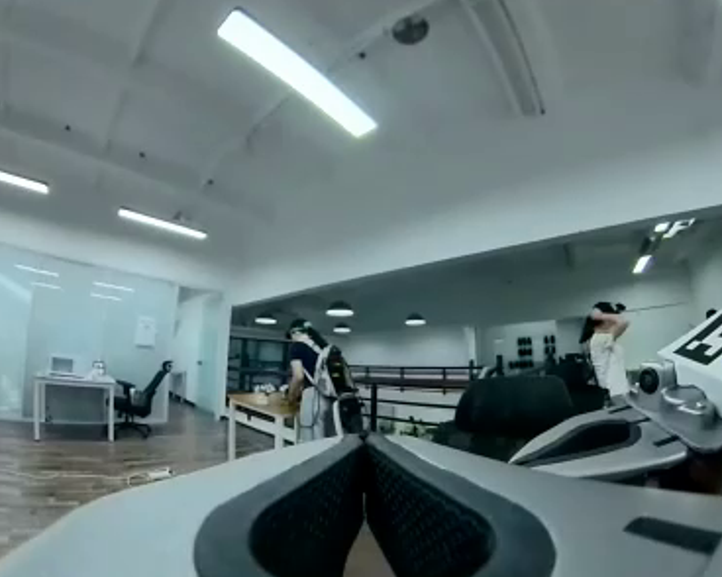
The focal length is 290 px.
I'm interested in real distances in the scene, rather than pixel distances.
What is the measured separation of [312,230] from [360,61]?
2.14m

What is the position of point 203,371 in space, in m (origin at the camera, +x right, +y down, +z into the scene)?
(-2.943, 1.564, 5.032)

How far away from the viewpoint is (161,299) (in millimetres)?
4291

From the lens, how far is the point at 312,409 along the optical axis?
229.4cm

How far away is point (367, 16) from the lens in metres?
1.82

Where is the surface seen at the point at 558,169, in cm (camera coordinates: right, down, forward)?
(166.1, -99.8, 214.9)

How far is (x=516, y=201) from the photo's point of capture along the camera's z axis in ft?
7.69

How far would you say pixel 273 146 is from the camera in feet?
10.91

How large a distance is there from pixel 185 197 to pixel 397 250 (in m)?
3.44

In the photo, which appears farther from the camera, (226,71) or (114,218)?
(114,218)

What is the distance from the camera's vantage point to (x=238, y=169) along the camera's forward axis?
373.0 cm

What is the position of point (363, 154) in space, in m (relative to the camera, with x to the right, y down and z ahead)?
(0.041, -1.652, 3.455)

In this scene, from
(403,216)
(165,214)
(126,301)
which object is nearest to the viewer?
(403,216)

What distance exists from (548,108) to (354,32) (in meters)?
1.83

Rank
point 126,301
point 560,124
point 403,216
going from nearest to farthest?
point 560,124
point 403,216
point 126,301

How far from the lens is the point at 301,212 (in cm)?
409.9

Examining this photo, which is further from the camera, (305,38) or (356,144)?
(356,144)

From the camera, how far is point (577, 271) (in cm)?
471.6

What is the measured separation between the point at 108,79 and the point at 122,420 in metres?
4.24

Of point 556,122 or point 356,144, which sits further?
point 356,144

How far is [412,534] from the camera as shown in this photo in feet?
0.24

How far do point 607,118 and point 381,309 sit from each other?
14.138 ft

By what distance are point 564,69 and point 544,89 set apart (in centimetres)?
24.7
